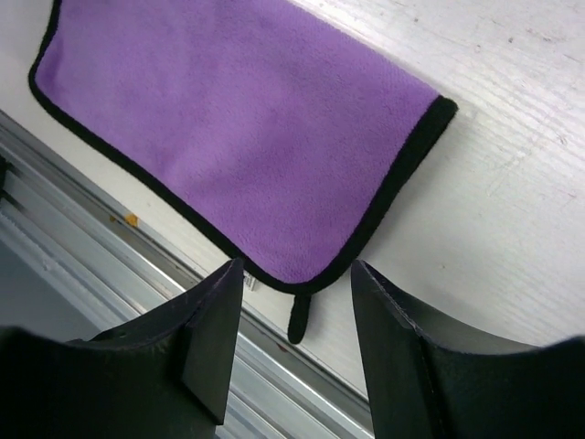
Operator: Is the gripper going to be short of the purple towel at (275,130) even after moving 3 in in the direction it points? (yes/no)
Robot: Yes.
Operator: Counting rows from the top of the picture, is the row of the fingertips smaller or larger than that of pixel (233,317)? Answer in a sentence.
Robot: The row number is smaller for the fingertips.
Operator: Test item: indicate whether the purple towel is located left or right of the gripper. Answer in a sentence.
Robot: In this image, the purple towel sits on the gripper's left.
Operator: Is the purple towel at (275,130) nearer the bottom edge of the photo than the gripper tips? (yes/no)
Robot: No.
